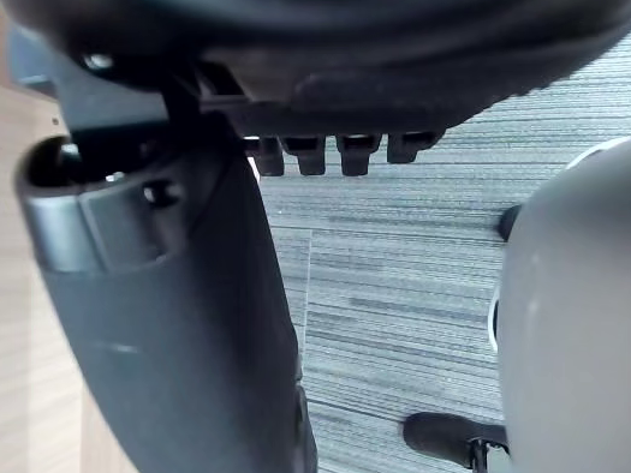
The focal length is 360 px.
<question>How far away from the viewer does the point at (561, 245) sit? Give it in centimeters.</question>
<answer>Close to 9.4 cm.</answer>
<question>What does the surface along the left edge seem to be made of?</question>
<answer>Wood or a wood-look material</answer>
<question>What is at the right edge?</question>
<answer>It is a smooth, pale grey or white object with a rounded edge, only partly in view.</answer>
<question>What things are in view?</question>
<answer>Black robot parts, a striped grey floor, a smooth pale rounded object, some small black parts on the floor and a pale beige surface are in view.</answer>
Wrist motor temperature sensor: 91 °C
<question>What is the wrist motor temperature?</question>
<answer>The wrist motor temperature is 91 °C.</answer>
